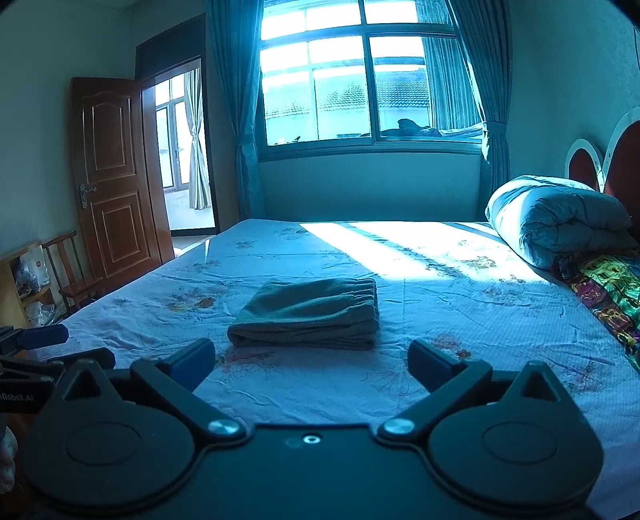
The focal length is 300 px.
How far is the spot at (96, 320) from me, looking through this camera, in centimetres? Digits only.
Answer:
65.5
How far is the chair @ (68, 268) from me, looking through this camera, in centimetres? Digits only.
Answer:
161.9
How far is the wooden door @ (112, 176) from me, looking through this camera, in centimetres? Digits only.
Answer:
190.4
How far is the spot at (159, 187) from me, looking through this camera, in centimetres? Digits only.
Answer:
242.0
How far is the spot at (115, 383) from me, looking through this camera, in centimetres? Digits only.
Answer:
7.3
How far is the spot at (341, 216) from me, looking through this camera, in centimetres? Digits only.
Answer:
191.6
